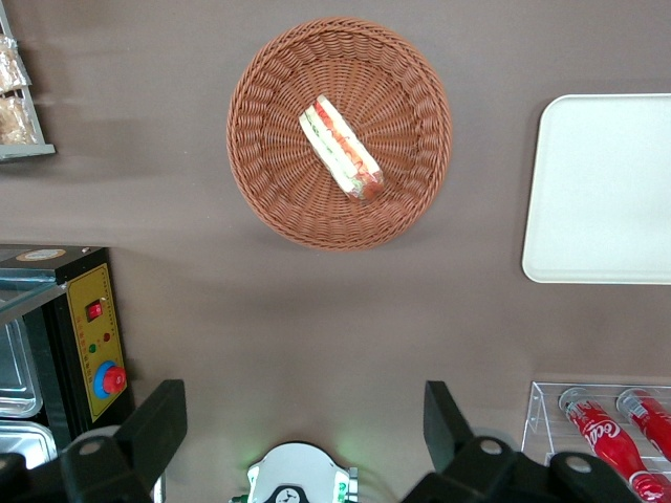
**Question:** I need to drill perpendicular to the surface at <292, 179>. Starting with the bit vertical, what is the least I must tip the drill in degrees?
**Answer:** 2°.

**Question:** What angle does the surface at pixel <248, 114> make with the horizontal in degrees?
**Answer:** 56°.

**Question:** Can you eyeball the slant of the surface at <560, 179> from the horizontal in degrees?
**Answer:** 0°.

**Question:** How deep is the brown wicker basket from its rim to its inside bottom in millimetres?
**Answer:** 46 millimeters.

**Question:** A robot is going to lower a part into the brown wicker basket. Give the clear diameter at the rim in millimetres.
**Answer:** 272 millimeters.

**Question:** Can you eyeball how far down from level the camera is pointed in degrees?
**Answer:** 73°.

